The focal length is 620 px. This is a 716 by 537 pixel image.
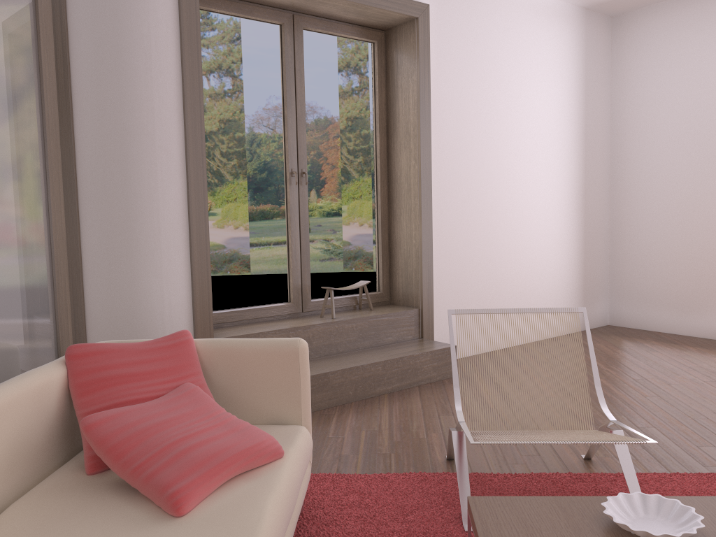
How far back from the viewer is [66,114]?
3.64m

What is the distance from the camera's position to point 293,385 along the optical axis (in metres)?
2.45

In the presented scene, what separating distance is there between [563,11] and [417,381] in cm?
392

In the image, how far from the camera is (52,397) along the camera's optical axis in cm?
206

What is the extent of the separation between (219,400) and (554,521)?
4.42 feet

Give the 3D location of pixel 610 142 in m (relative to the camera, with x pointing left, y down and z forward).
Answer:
(-2.66, -1.33, 6.55)

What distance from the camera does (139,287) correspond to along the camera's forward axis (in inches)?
147

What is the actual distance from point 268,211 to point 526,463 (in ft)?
8.26

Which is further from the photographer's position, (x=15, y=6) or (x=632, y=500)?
(x=15, y=6)

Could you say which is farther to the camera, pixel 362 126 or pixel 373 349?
pixel 362 126

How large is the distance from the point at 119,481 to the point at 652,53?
623 centimetres

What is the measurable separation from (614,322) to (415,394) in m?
3.34

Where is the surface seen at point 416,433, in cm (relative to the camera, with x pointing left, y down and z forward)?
(-33, 94, 351)

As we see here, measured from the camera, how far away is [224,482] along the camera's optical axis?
1.85 m

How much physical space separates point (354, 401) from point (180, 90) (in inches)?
88.7

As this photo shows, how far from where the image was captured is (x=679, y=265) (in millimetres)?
6059

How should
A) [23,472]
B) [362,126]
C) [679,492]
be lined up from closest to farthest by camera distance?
[23,472]
[679,492]
[362,126]

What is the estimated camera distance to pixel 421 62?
484cm

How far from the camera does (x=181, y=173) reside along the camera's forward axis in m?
3.76

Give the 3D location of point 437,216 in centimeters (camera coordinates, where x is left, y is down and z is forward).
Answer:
(-65, -43, 508)

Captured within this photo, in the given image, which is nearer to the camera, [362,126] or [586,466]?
[586,466]

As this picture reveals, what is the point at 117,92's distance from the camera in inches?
143

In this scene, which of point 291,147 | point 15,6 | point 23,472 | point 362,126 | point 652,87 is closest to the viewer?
point 23,472
